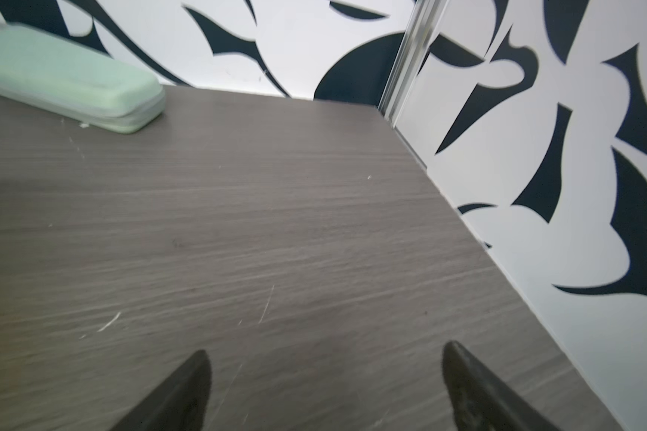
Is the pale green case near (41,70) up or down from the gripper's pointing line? Up.
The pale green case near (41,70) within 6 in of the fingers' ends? Nope.
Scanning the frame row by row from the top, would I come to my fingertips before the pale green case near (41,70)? Nope.
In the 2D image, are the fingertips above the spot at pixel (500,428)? Yep.
